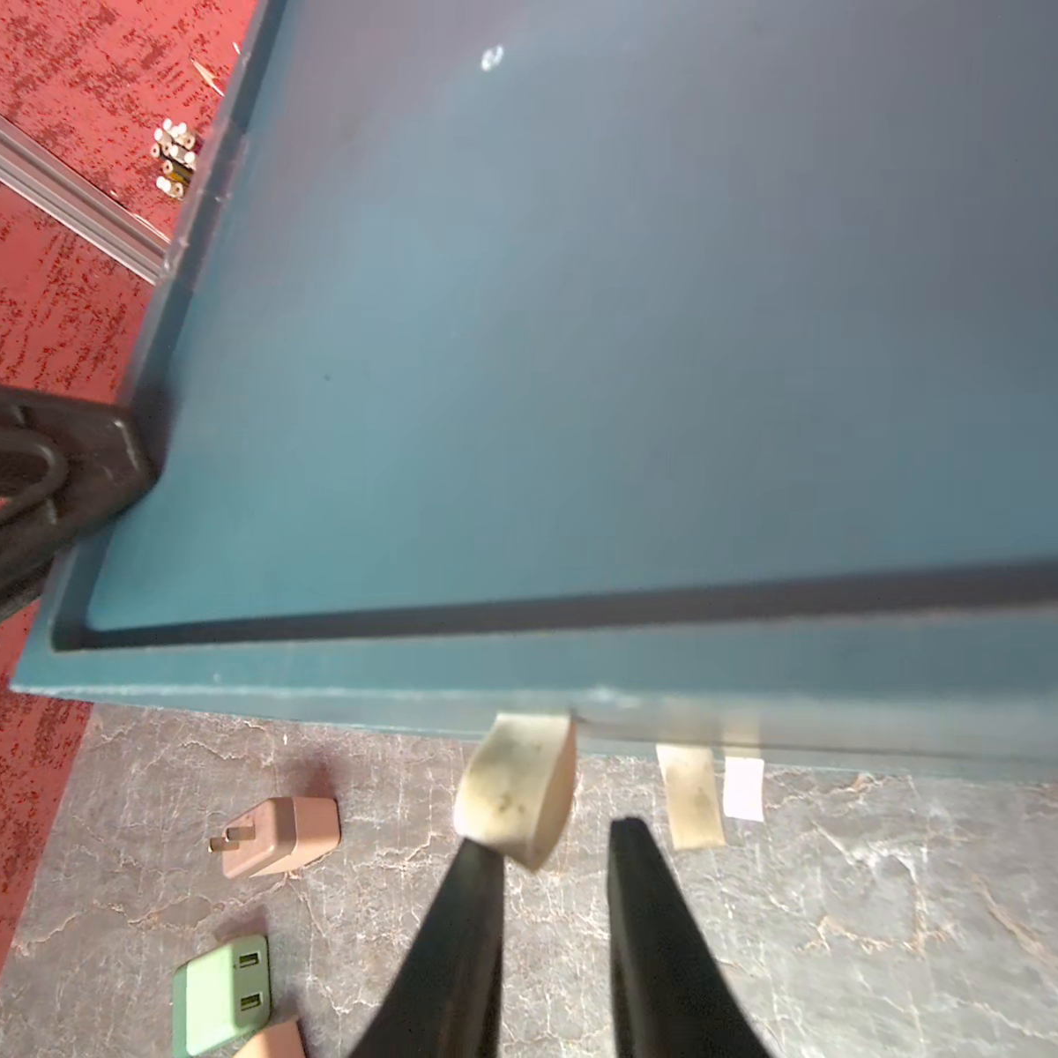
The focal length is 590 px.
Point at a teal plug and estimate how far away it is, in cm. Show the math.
Location: (220, 986)
Endpoints: (173, 997), (270, 996)
Size in pixels = √((270 − 173)² + (997 − 996)²) = 97 px
Actual size ≈ 5.2 cm
Depth = focal length × actual size ÷ size in pixels = 590 × 5.2 ÷ 97 = 31.6 cm
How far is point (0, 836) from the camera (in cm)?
50.2
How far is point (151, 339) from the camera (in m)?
0.13
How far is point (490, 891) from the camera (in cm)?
7.9
